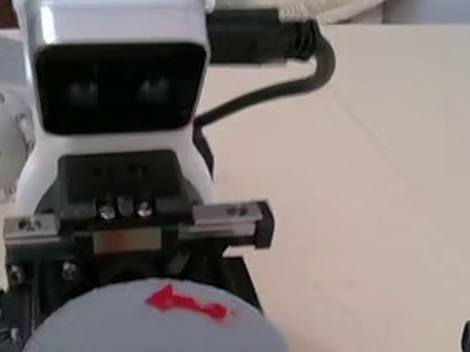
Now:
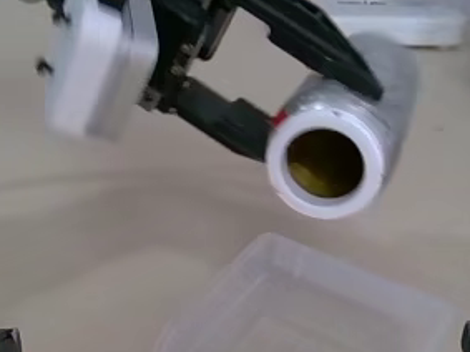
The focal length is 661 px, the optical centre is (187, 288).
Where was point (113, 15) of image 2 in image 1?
moved
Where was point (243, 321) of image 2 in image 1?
out of view
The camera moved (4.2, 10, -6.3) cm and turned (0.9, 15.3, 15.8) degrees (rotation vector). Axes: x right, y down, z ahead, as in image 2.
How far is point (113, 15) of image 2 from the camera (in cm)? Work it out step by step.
Same point in image 1: it moved, so can't triangulate
Depth ≈ 22.8 cm
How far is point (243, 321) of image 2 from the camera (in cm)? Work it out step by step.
Same point in image 1: out of view, so can't triangulate
Depth ≈ 33.2 cm
